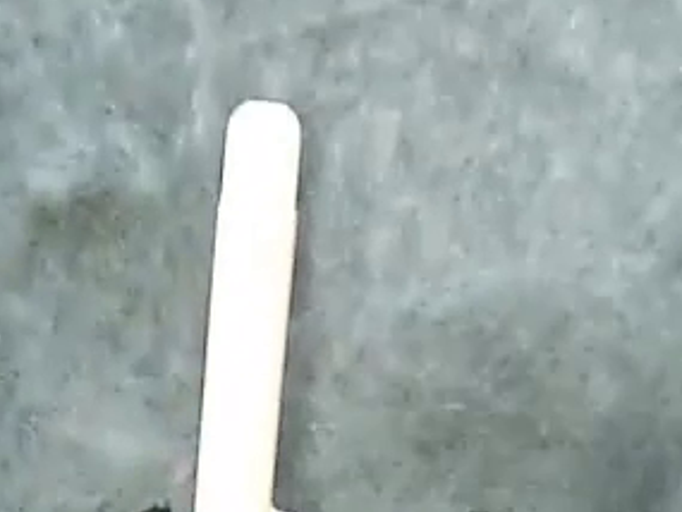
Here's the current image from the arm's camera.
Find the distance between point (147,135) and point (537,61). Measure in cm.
6.2 cm
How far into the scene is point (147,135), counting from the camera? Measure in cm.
17.0 cm
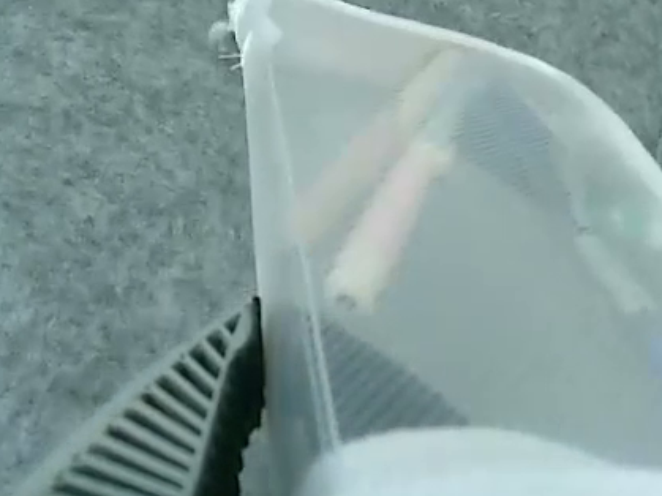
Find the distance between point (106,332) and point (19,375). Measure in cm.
2.7 cm
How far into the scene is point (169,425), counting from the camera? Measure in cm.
10.2 cm
